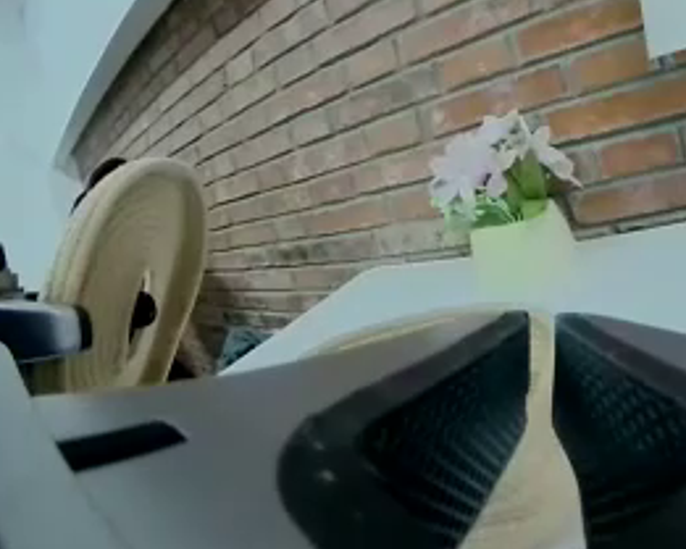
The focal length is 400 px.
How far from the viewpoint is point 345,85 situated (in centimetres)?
65.1

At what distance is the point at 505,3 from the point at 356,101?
31.3 centimetres

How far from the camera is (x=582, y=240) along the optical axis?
0.487 metres

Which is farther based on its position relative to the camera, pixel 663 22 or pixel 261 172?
pixel 261 172

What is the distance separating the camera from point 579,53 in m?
0.362

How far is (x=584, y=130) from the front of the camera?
0.406m

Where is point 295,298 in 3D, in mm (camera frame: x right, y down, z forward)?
(-114, 58, 1072)

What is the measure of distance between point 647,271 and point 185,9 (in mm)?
1162

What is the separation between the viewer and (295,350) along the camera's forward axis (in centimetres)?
59.9

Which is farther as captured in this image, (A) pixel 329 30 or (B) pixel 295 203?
(B) pixel 295 203

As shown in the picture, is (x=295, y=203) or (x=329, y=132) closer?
(x=329, y=132)

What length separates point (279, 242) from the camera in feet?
3.299

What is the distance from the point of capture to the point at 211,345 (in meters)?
1.718

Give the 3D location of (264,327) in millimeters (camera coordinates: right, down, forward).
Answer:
(-226, 152, 1285)

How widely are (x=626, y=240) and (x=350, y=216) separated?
0.505 m

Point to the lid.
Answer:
[132,261]

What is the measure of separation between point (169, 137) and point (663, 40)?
1.312 metres

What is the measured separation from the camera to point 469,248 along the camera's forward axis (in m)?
0.627
